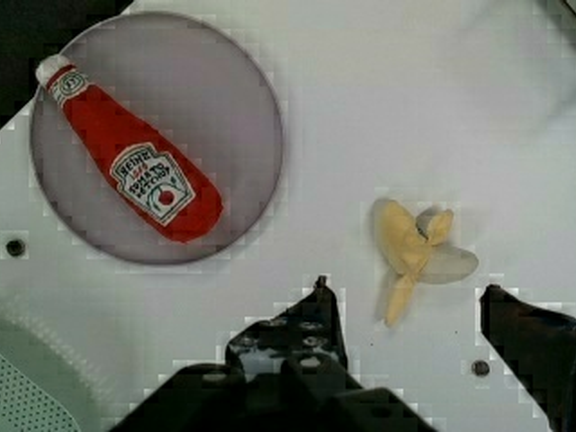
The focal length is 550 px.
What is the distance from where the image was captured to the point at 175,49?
0.557 meters

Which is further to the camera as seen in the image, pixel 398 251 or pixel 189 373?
pixel 398 251

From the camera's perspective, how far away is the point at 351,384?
0.102 meters

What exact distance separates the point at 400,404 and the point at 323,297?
0.205 feet

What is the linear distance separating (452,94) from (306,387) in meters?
0.533

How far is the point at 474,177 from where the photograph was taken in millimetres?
578

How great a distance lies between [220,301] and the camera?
0.580 m

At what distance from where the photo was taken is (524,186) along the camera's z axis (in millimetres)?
577

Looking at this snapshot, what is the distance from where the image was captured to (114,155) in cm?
49.5

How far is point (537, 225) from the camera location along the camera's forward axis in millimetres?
575

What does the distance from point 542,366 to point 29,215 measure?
54.5 centimetres

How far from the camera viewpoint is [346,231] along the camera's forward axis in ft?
1.897

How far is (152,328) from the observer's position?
58.0 centimetres

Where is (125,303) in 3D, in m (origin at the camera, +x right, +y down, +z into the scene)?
(-0.168, 0.090, 0.581)

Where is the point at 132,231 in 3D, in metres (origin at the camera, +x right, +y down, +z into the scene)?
(-0.156, 0.015, 0.561)

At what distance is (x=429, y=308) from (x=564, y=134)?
232 mm

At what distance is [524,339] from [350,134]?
0.446m

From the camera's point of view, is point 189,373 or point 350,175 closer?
point 189,373

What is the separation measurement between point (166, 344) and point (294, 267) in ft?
0.504

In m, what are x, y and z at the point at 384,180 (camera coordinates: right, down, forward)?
(0.101, -0.037, 0.579)

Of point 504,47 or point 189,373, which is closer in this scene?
point 189,373
